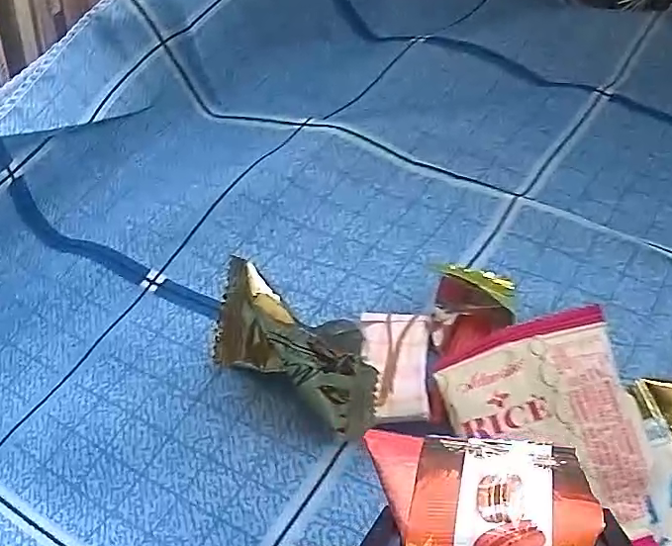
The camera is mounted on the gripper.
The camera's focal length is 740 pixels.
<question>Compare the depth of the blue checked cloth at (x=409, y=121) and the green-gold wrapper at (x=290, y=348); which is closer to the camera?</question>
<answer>The green-gold wrapper</answer>
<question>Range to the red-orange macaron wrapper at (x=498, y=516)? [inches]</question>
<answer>4.5 inches</answer>
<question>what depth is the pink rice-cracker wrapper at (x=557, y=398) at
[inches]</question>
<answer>8.5 inches</answer>
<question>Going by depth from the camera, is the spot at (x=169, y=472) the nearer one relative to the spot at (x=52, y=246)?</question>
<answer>Yes</answer>
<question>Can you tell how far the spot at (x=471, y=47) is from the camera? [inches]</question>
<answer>15.7 inches</answer>
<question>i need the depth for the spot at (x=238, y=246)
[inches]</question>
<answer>12.1 inches</answer>
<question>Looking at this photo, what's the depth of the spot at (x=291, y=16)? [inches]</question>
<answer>15.7 inches</answer>
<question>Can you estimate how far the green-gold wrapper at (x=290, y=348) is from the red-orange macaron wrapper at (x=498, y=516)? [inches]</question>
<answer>5.1 inches</answer>
